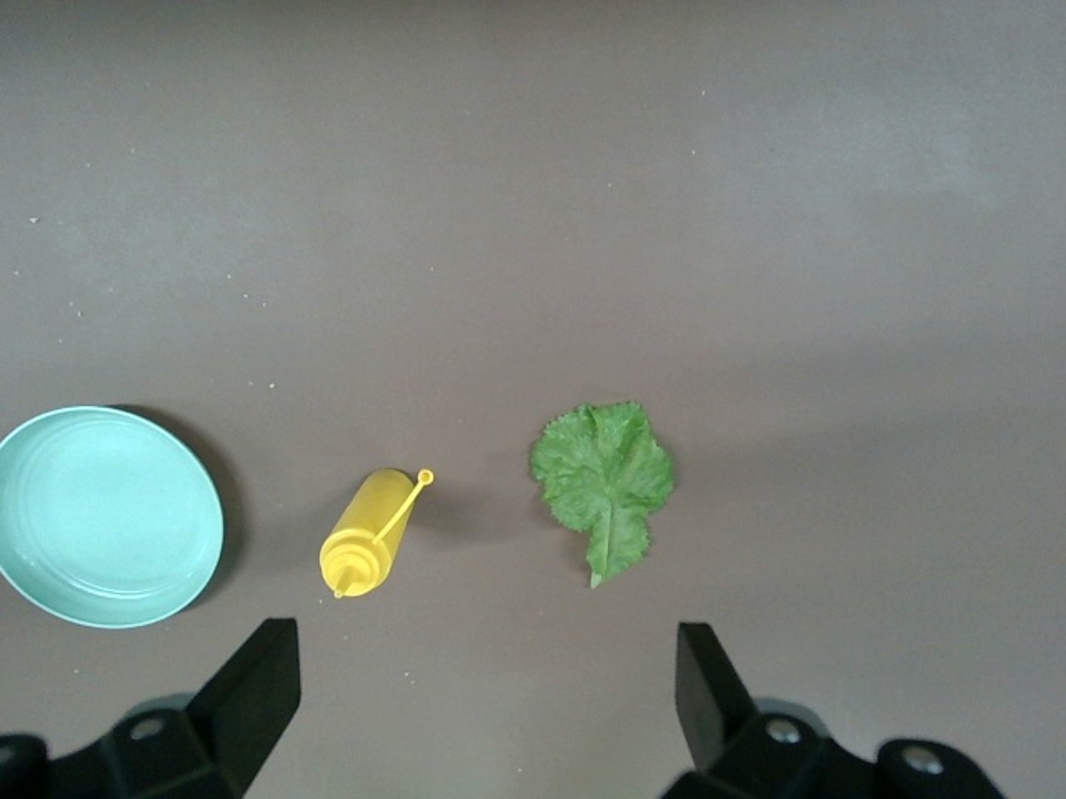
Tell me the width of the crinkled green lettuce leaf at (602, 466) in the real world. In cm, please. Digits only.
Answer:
11.3
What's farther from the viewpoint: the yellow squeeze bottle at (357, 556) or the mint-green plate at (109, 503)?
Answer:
mint-green plate
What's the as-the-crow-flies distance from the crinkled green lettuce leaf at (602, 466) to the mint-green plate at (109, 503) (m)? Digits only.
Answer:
0.431
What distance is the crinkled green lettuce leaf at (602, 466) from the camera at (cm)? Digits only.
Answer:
56.2
